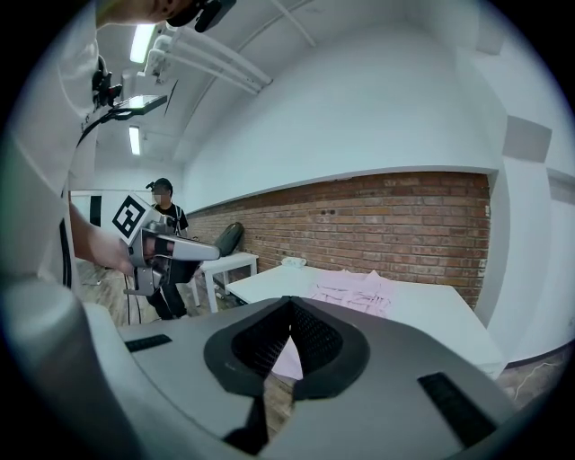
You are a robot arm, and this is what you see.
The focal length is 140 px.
Give a pixel on the pink garment, and its distance along the optical axis in cm. <355, 290>, 61 centimeters
Report the depth value at the surface at <239, 328>. Roughly is fine. 6 centimeters
